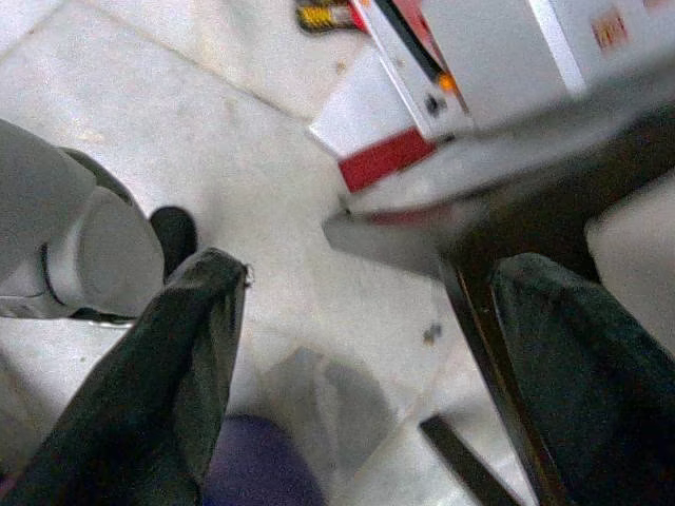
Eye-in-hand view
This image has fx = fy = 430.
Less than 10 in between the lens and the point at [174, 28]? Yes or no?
no
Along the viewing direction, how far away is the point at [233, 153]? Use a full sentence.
The distance from the camera to the point at [233, 153] is 23.7 in.
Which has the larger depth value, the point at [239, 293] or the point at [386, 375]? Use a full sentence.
In terms of distance to the camera, between the point at [239, 293] and the point at [386, 375] the larger belongs to the point at [386, 375].
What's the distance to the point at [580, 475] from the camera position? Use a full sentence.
The distance between the lens and the point at [580, 475] is 2.9 in.
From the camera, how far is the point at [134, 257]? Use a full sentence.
The point at [134, 257] lies at roughly 11.3 in from the camera.
